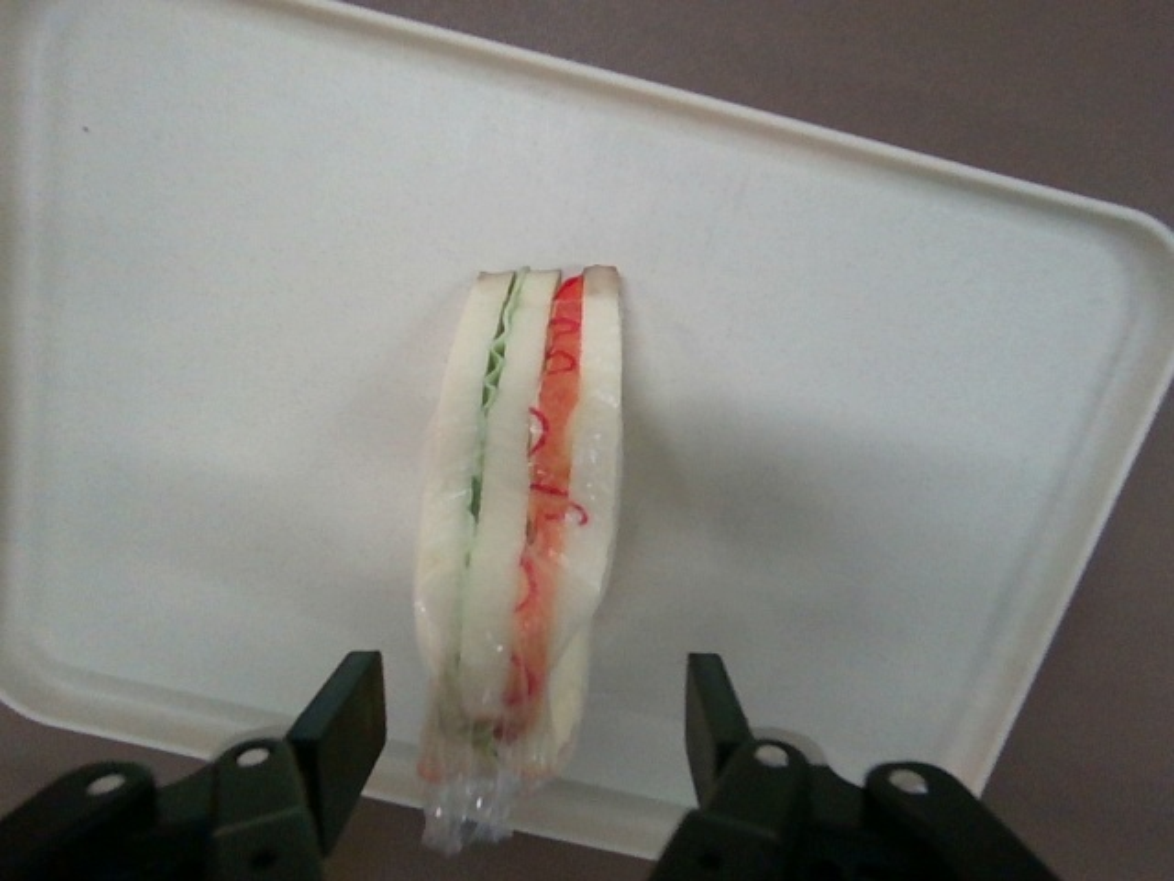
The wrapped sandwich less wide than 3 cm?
No
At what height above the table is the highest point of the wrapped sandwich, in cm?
~8.6 cm
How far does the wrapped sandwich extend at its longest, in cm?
~16.5 cm
